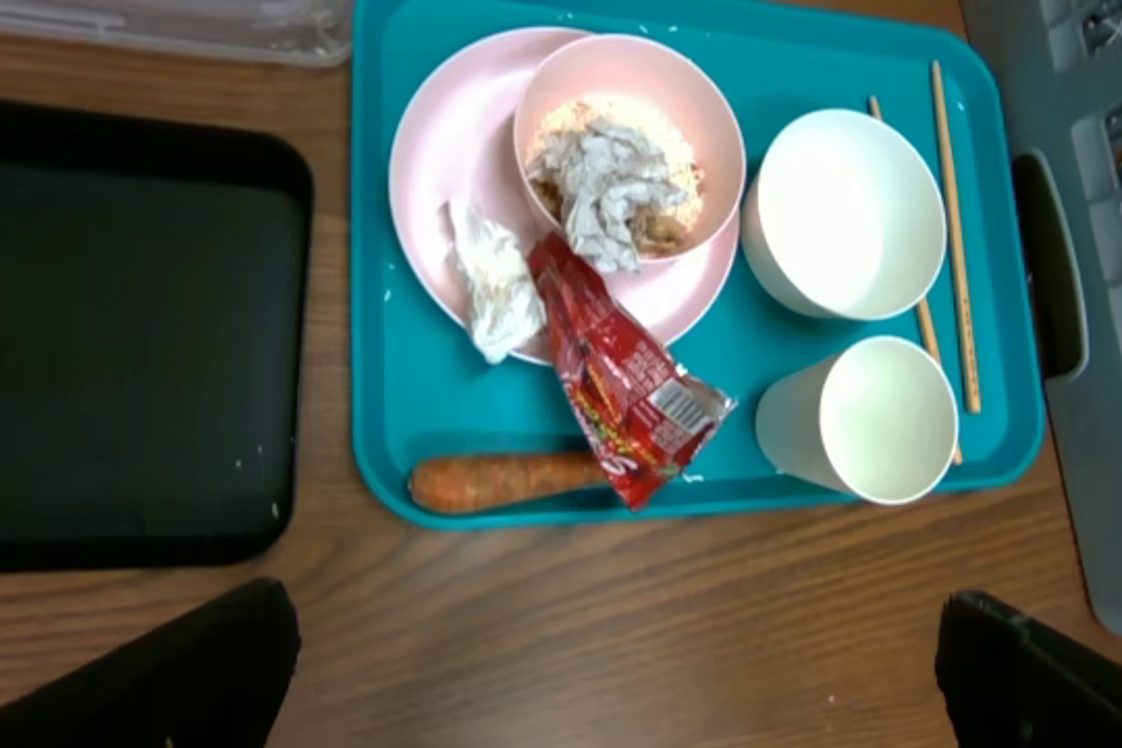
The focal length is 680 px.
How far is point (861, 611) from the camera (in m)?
0.391
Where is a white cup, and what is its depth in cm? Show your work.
Location: (855, 416)
Edges: (828, 359), (898, 503)
Span in pixels = √((898 − 828)² + (503 − 359)²) = 160 px
Actual span ≈ 7.5 cm
Distance = focal length × actual span / span in pixels = 680 × 7.5 / 160 = 31.9 cm
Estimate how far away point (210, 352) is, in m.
0.312
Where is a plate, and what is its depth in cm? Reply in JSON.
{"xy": [453, 156], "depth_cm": 34.8}
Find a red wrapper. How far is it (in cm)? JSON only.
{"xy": [647, 408], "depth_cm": 31.3}
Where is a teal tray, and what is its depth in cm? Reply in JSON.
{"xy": [794, 61], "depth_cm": 42.7}
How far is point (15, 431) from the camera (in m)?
0.287
